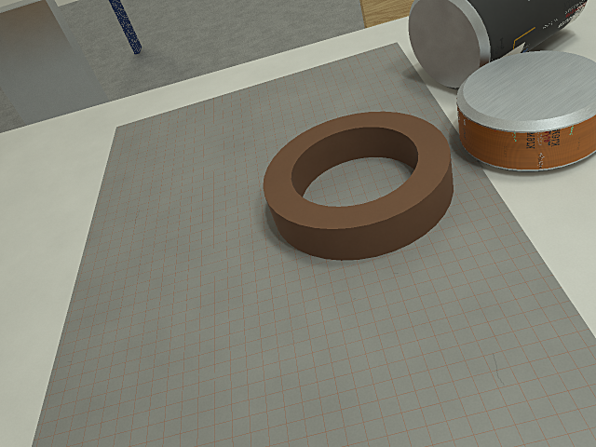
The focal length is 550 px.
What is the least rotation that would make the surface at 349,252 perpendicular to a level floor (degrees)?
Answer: 0°.
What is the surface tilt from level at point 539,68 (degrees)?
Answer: 0°.
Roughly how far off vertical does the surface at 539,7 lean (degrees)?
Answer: 12°.
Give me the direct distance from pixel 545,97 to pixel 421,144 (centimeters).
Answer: 7.1cm.
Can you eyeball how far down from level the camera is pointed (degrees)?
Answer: 40°.
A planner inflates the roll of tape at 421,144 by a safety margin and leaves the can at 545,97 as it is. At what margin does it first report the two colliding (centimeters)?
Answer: 1.4cm.
